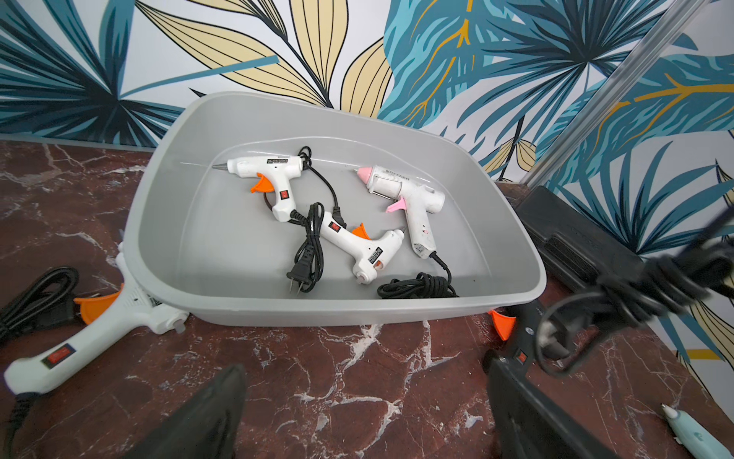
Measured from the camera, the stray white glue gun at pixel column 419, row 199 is forty-four centimetres away.
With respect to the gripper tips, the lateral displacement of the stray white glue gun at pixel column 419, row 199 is nine centimetres to the right.
